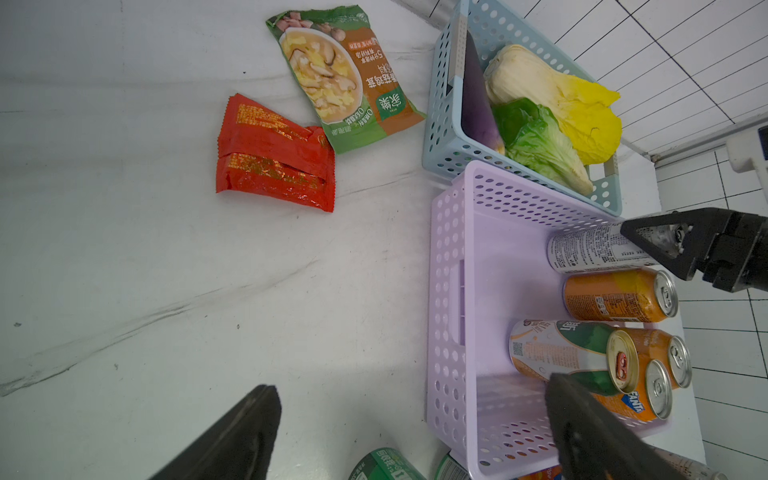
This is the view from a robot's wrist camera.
To carry something from the red foil packet near (276,155) over to the purple aubergine, which direction in the camera image does the arm travel, left or right? right
With col = 1 - int(2 * x / width), which index would the pale yellow-leafed cabbage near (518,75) get, column 0 or column 1? column 0
Explaining to a person looking back at the camera: is the purple aubergine on their left or right relative to the red foil packet near (276,155)? left
To get the pale yellow-leafed cabbage farther from the gripper, should someone slide it right or left in the camera image? right
Sorting by position in the frame with the highest in the image listed first, which of the red foil packet near (276,155) or the pale yellow-leafed cabbage comes first? the pale yellow-leafed cabbage
